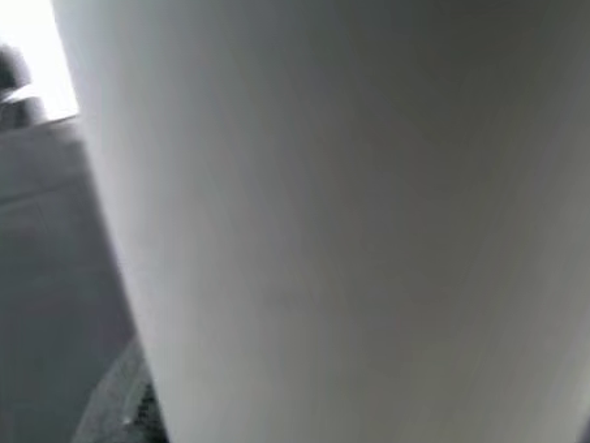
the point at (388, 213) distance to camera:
4.5cm
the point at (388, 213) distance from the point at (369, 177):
0.4cm
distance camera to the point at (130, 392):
6.6cm
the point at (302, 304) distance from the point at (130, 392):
3.0cm
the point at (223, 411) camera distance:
6.0cm
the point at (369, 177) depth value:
4.3cm
